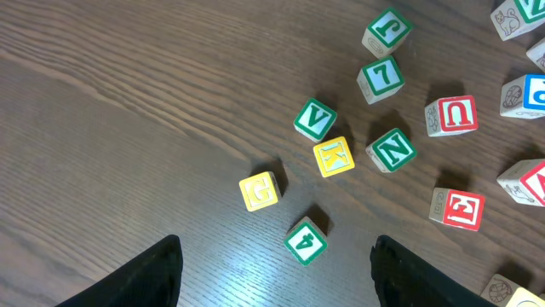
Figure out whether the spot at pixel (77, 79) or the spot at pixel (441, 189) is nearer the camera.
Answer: the spot at pixel (441, 189)
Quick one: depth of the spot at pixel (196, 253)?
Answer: 0.291 metres
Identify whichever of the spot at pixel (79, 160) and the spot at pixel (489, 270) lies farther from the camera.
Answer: the spot at pixel (79, 160)
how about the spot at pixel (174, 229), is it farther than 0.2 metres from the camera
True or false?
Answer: true
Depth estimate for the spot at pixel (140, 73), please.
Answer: 0.317 metres
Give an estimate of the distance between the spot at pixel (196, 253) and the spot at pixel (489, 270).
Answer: 0.283 metres
